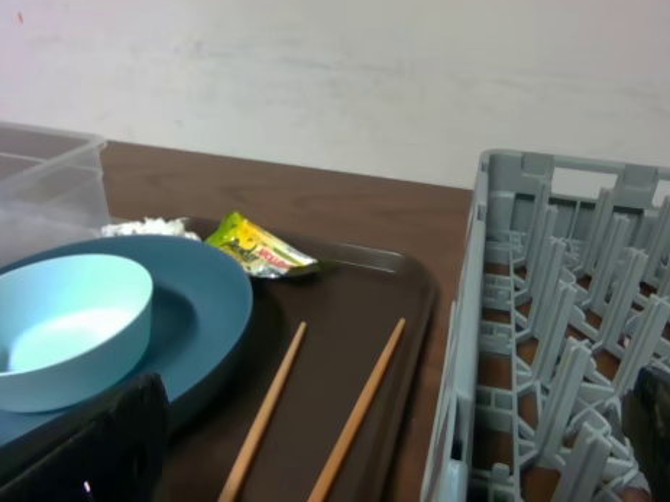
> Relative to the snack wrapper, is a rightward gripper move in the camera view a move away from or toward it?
Away from.
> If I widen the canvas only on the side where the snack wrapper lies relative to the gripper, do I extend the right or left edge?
Left.
